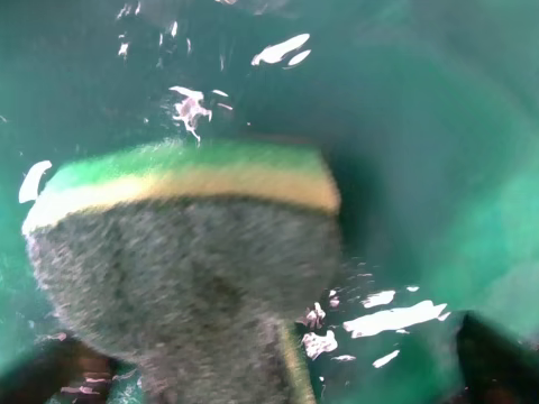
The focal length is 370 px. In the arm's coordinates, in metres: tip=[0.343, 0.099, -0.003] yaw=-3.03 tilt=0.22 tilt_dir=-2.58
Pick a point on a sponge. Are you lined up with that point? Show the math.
Sponge: at (181, 233)
Where the gripper would land: (277, 315)
Offset right in the image ≈ -0.021 m
Offset up in the image ≈ 0.039 m
Image right, in the arm's axes = (cos(yaw), sin(yaw)) = (cos(-3.03), sin(-3.03)) = (-0.994, -0.111)
Image up, in the arm's axes = (-sin(yaw), cos(yaw)) = (0.111, -0.994)
Move = offset right × image right + offset up × image up = -0.021 × (-0.994, -0.111) + 0.039 × (0.111, -0.994) = (0.025, -0.036) m
Goal = tip + move = (0.343, 0.099) + (0.025, -0.036) = (0.368, 0.063) m
Length of the move = √(0.025² + (-0.036)²) = 0.044 m
Lined up (within 0.02 m)? 0.044 ≥ 0.02, so no
